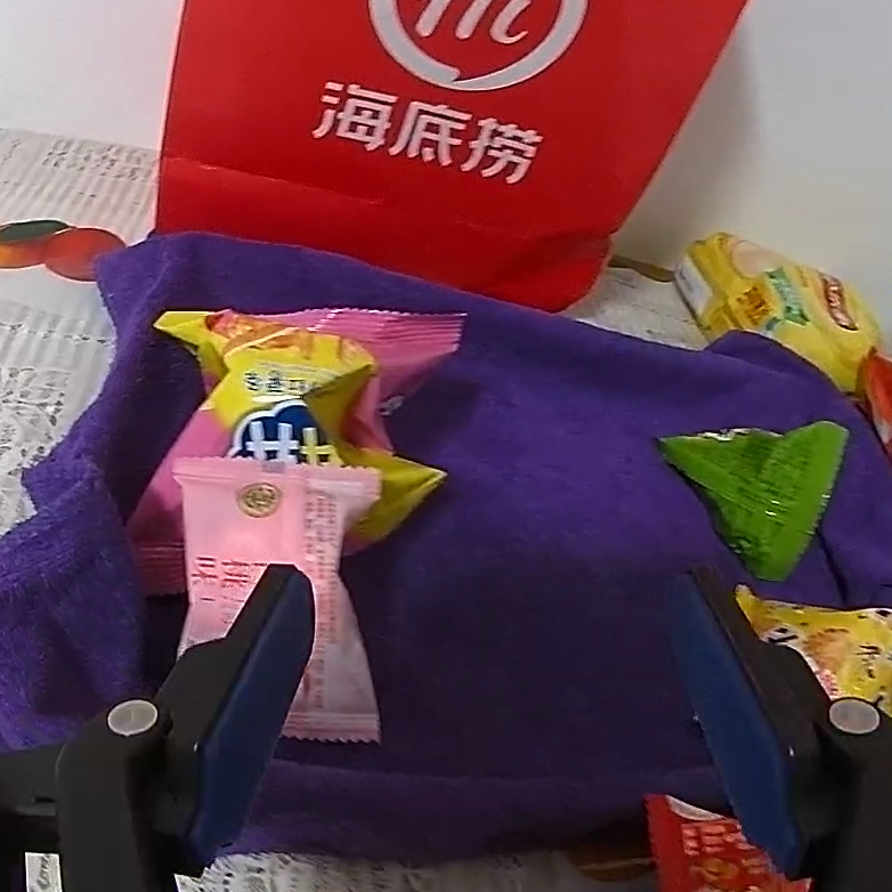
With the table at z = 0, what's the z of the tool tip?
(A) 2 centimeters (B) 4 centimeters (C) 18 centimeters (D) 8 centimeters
(D) 8 centimeters

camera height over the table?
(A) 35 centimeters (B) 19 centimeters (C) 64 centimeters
(B) 19 centimeters

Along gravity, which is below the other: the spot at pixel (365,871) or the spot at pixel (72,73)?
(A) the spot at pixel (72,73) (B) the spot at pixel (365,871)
(B) the spot at pixel (365,871)

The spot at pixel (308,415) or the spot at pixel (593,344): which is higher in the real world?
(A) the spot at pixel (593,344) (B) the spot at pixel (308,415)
(B) the spot at pixel (308,415)

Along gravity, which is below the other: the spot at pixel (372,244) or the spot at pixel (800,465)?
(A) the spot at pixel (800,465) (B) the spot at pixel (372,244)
(B) the spot at pixel (372,244)

